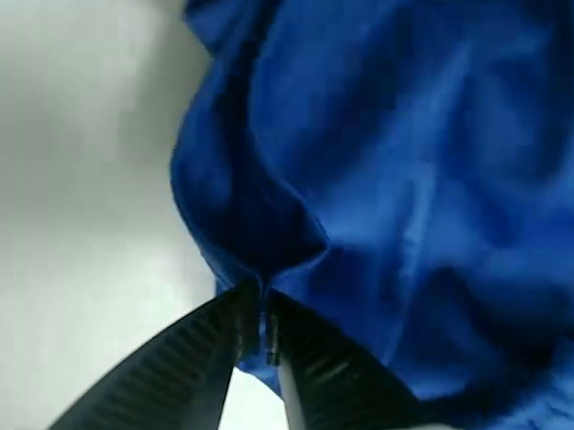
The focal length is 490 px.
the spot at pixel (77, 186) camera distance = 13.6cm
the spot at pixel (282, 35) camera distance = 12.2cm
the spot at pixel (212, 277) depth (from camera) = 14.6cm
closer one (the spot at pixel (308, 396), the spot at pixel (500, 331)) = the spot at pixel (308, 396)
